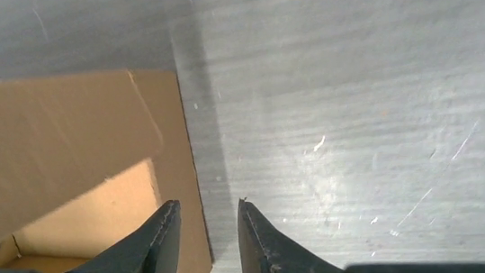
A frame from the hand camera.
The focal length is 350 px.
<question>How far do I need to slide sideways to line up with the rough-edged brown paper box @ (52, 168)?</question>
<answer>Left 6.9 centimeters.</answer>
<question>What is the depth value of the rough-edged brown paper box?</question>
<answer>15.7 centimeters.</answer>
